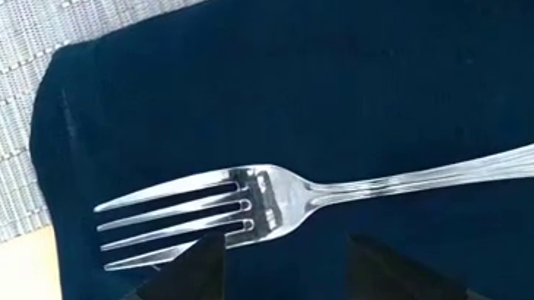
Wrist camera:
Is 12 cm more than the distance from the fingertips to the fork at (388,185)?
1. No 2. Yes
2

